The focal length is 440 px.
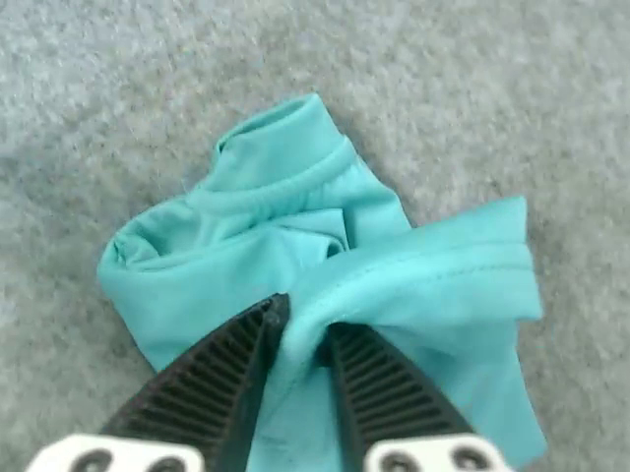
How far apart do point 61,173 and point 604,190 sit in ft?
0.770

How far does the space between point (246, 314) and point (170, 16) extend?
0.434 feet

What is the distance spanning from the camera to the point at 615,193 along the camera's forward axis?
20.1cm

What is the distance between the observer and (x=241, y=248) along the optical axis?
0.155 m

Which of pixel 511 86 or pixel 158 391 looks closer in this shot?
pixel 158 391

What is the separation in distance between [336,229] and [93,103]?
0.369 feet

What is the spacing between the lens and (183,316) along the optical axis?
0.511 feet

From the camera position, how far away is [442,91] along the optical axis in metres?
0.192

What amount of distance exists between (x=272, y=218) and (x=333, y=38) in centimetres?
8.3

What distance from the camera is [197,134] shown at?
0.605 feet

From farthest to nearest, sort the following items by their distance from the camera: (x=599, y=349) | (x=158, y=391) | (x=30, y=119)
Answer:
1. (x=599, y=349)
2. (x=30, y=119)
3. (x=158, y=391)

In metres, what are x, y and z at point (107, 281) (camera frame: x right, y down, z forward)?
(-0.076, 0.016, 0.155)

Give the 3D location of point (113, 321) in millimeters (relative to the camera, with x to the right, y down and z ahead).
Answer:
(-89, 36, 187)

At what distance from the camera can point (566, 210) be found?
0.200m

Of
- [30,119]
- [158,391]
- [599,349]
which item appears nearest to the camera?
[158,391]

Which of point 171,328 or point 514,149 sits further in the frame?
point 514,149

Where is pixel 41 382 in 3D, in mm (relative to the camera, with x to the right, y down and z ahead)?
(-119, 61, 186)

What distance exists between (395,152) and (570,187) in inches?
3.19

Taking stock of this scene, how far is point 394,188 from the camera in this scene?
0.633 ft

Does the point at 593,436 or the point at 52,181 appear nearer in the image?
the point at 52,181

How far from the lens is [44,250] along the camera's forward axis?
183 mm

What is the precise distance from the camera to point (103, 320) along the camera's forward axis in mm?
187

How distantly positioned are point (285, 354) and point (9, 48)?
168 millimetres
